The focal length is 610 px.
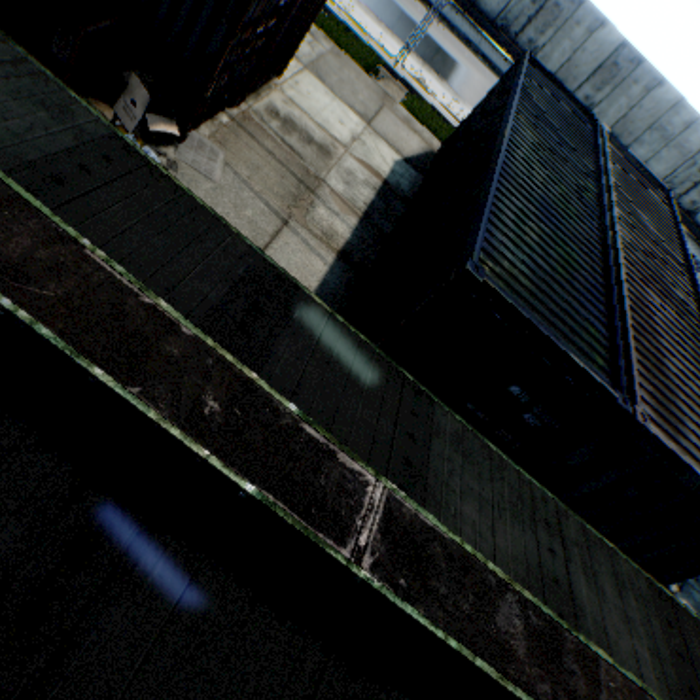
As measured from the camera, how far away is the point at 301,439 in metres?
2.56

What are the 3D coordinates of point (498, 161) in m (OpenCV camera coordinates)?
(2.11, -2.73, 10.01)

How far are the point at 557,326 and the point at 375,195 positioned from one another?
7.30 meters

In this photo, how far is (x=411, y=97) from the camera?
19.9 m

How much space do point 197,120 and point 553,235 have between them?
6.13m

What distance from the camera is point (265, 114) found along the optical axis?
13252mm

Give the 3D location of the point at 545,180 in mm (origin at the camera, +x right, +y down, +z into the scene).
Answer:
(3223, -2793, 11539)

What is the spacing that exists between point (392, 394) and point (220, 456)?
168 cm

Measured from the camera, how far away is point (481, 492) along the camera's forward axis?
3.64 m

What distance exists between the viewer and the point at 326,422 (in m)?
3.03

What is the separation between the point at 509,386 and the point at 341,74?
12435 millimetres

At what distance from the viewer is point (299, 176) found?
12.6 meters

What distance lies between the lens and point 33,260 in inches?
87.2

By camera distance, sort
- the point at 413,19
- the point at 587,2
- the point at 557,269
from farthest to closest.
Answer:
the point at 587,2, the point at 413,19, the point at 557,269

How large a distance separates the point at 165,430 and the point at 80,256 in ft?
2.70

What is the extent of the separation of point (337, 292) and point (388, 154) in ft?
21.2

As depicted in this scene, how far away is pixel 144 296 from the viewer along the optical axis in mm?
2476

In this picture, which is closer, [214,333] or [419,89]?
[214,333]

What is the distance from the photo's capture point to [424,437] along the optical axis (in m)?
3.63

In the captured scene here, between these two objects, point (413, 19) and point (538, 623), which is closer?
point (538, 623)

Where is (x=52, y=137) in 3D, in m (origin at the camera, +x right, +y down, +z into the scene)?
(-1.55, -1.09, 3.11)

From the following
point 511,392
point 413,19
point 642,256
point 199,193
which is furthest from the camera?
point 413,19

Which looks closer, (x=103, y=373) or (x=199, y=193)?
(x=103, y=373)
